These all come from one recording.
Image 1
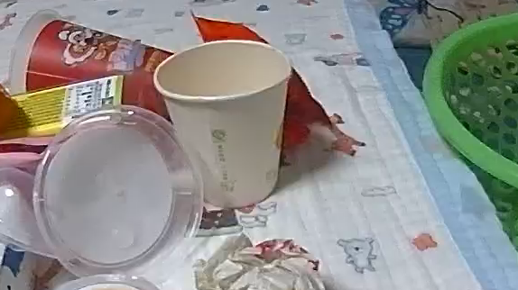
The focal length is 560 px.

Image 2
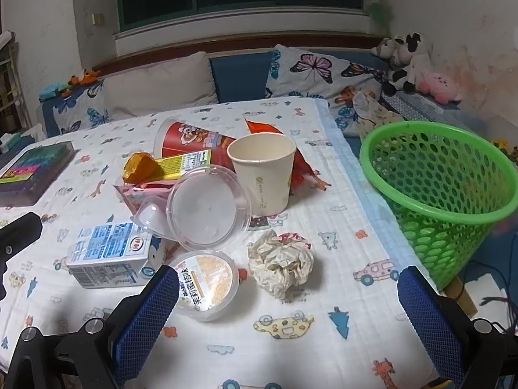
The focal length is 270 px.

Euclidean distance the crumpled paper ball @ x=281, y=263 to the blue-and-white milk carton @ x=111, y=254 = 0.169 meters
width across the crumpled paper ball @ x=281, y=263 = 0.056 meters
